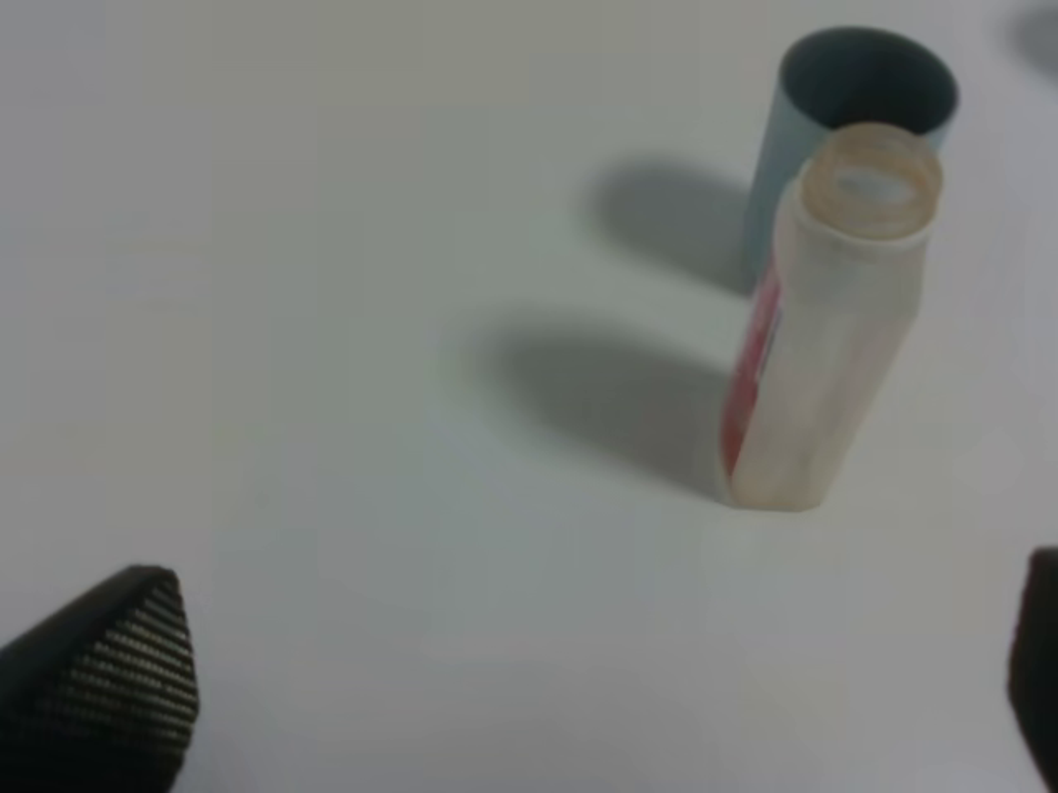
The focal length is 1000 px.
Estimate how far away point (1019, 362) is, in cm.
44.1
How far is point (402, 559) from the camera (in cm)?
37.1
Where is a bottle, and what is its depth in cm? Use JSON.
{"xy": [838, 289], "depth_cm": 30.9}
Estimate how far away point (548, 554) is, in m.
0.374
